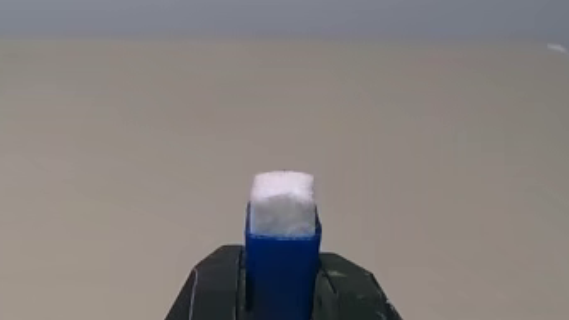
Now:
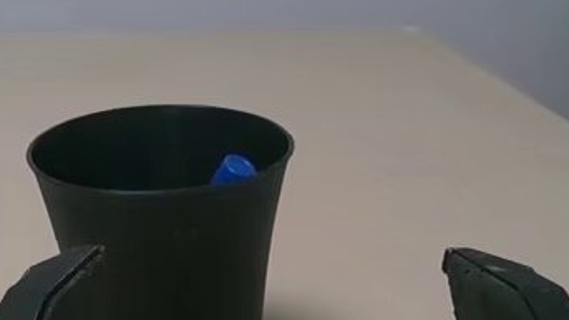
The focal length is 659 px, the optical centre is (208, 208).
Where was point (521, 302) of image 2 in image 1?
on the gripper
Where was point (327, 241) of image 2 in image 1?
out of view
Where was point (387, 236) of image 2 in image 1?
out of view
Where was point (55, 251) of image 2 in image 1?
out of view
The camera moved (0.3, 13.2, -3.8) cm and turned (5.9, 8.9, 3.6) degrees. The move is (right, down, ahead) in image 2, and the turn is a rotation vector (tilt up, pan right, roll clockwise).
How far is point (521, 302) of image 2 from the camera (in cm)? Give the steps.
Match in image 1: it moves with the camera, so can't triangulate
Estimated depth ≈ 9.8 cm
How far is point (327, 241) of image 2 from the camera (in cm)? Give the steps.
Match in image 1: out of view, so can't triangulate
Estimated depth ≈ 39.2 cm
